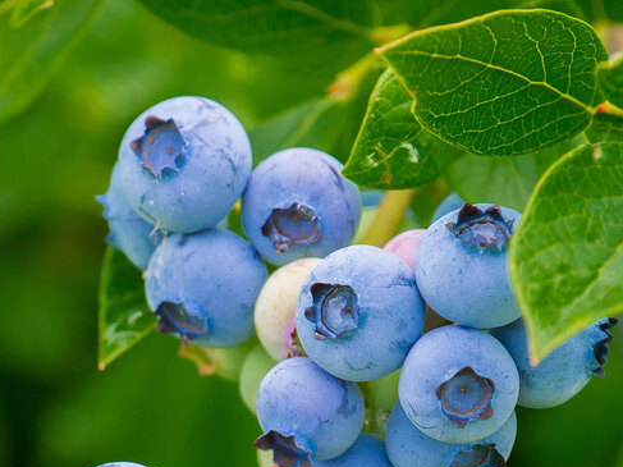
1. How far should the jaws open to grab the green leaf at <502, 79>? Roughly is fine.
2 centimetres
